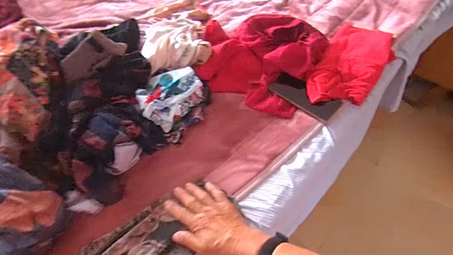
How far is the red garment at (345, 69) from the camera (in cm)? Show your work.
Opposite edges: (365, 28), (313, 103)
True size: about 23.5 cm
Size in pixels = sqrt((365 - 313)^2 + (103 - 28)^2) = 91 px
Focal length: about 260 px
Distance = focal length * true size / size in pixels = 260 * 23.5 / 91 = 67.1 cm
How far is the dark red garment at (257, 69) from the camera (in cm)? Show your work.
Opposite edges: (206, 23), (312, 69)
True size: about 30.3 cm
Size in pixels = sqrt((312 - 206)^2 + (69 - 23)^2) = 116 px
Distance = focal length * true size / size in pixels = 260 * 30.3 / 116 = 67.9 cm
